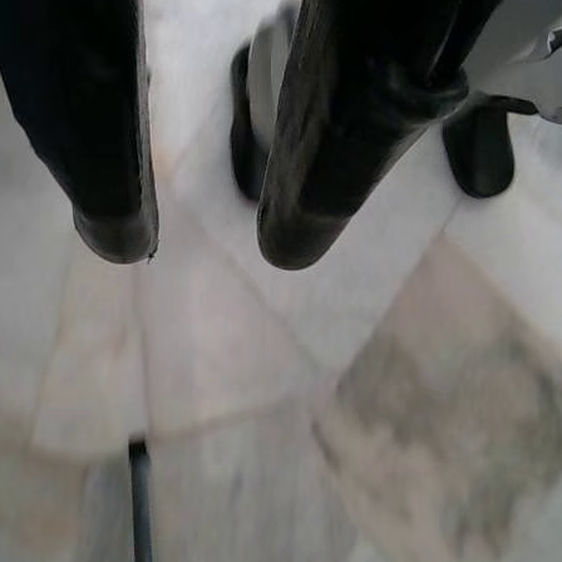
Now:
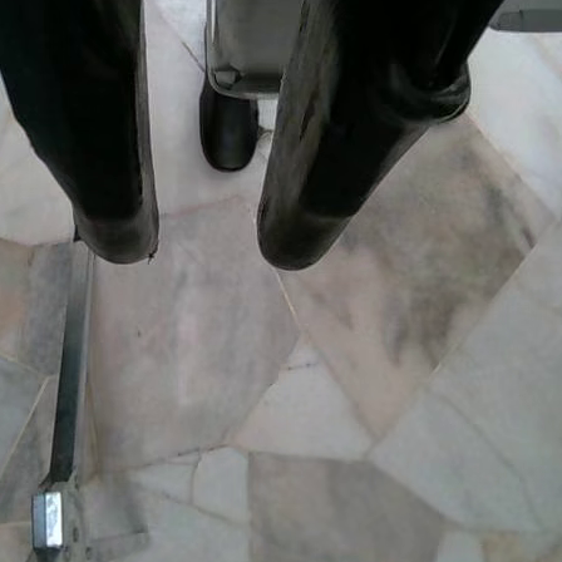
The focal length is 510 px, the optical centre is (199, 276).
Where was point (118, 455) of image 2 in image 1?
hidden
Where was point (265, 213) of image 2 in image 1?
on the gripper
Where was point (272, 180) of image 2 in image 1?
on the gripper
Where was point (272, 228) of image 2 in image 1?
on the gripper
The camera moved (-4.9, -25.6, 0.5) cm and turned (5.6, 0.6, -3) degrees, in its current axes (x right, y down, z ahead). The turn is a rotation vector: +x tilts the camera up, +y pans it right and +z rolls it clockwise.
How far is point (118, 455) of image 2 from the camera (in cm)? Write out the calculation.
In image 1: hidden, so can't triangulate
Depth by eye ≈ 65.4 cm
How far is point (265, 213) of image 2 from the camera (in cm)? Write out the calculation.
In image 1: it moves with the camera, so can't triangulate
Depth by eye ≈ 9.8 cm
